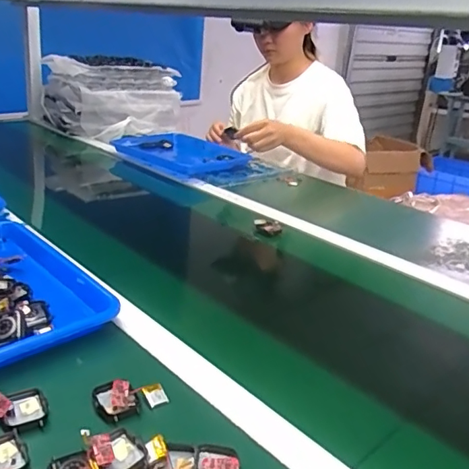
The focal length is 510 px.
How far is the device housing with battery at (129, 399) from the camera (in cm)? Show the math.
Edges: (95, 409), (161, 385)
Real size ≈ 6.8 cm
Apparent size = √((161 - 95)² + (409 - 385)²) = 70 px
Distance = focal length × real size / apparent size = 510 × 6.8 / 70 = 49.5 cm
